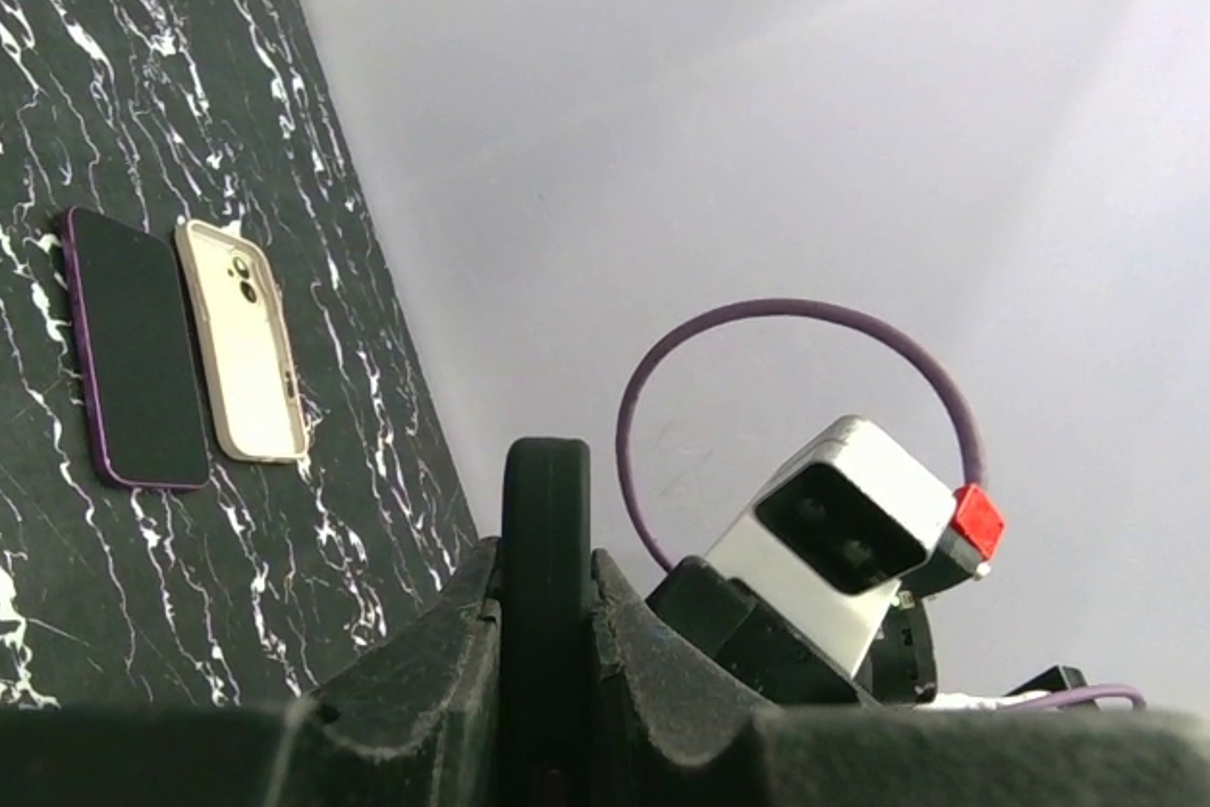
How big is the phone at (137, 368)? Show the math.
Real size ≈ 14.6 cm
Edge pixels: (115, 221), (156, 487)
Apparent size = √((156 - 115)² + (487 - 221)²) = 269 px
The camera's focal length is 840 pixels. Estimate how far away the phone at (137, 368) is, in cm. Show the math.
Depth = focal length · real size / apparent size = 840 · 14.6 / 269 = 45.6 cm
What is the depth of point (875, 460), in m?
0.234
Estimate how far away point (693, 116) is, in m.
0.743
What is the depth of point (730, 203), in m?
0.745
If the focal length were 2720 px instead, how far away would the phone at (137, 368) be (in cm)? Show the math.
Depth = focal length · real size / apparent size = 2720 · 14.6 / 269 = 147.6 cm
